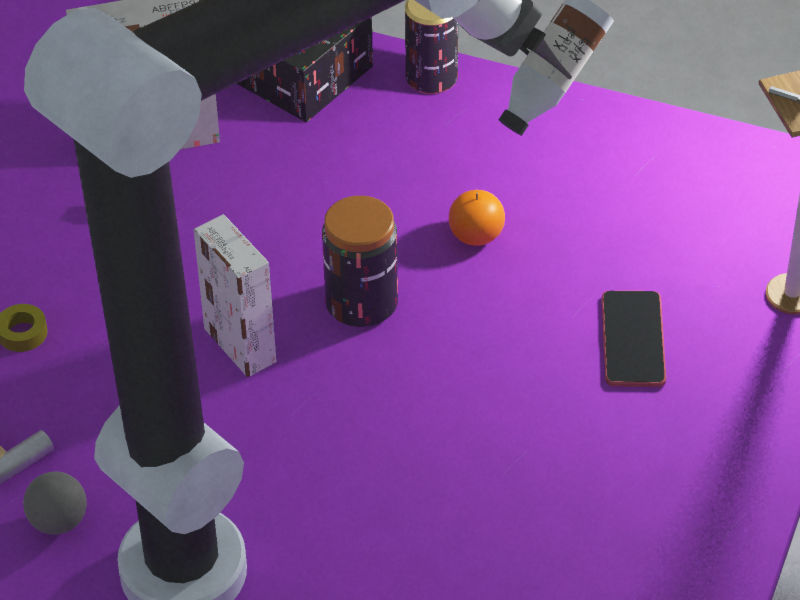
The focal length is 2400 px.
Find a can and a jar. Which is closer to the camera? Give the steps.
Can: pixel (430, 50), depth: about 295.9 cm
Jar: pixel (360, 261), depth: about 266.9 cm
Compare the depths: 266.9 < 295.9
Closer to the camera: jar
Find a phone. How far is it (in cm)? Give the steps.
Location: (633, 339)
Edge pixels: (603, 339), (663, 337)
Apparent size = sqrt((663 - 603)^2 + (339 - 337)^2) = 60 px
Real size: about 6.8 cm
Depth = focal length * real size / apparent size = 2400 * 6.8 / 60 = 272.0 cm
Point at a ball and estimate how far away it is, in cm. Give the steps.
Location: (54, 503)
Edge pixels: (23, 503), (86, 503)
Apparent size = 86 - 23 = 63 px
Real size: about 6.6 cm
Depth = focal length * real size / apparent size = 2400 * 6.6 / 63 = 251.4 cm
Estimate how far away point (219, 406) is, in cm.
268.0
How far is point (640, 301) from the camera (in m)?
2.768
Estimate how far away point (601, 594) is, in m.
2.504
